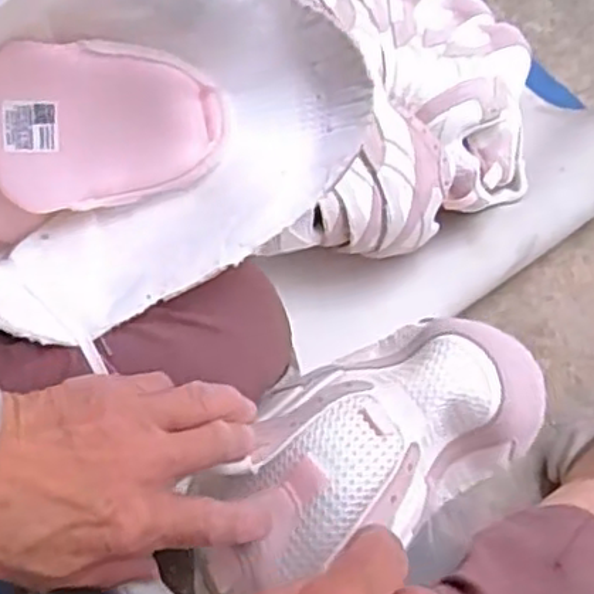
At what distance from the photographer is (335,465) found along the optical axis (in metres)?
0.38

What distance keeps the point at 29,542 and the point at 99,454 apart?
0.04m

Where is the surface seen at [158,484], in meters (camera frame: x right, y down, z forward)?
(-0.055, 0.073, 0.324)

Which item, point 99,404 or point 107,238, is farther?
point 107,238

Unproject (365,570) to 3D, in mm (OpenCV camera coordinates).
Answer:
(24, 98, 307)

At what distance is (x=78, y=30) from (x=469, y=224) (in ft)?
1.80

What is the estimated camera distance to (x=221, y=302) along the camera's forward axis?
38.3 cm

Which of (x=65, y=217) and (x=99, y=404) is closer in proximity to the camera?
(x=99, y=404)

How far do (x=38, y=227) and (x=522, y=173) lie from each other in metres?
0.56

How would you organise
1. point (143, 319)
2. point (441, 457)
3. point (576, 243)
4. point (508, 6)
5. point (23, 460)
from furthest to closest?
1. point (508, 6)
2. point (576, 243)
3. point (441, 457)
4. point (143, 319)
5. point (23, 460)

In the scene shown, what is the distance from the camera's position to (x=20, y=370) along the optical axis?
353 millimetres

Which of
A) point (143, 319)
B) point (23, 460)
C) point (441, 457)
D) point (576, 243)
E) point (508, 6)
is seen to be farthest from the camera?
point (508, 6)

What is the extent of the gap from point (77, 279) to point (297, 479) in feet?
0.45

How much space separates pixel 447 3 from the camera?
0.86 m

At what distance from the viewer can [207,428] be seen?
1.144 ft

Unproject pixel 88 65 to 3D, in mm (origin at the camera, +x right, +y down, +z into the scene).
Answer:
(-95, -106, 365)

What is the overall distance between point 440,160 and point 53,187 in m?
0.44

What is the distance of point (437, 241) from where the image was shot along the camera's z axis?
818mm

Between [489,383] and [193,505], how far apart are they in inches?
5.71

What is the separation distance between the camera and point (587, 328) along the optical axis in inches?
33.07

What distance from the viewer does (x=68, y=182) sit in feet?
1.26

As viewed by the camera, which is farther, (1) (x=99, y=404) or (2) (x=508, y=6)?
(2) (x=508, y=6)

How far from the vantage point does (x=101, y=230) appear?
392 mm
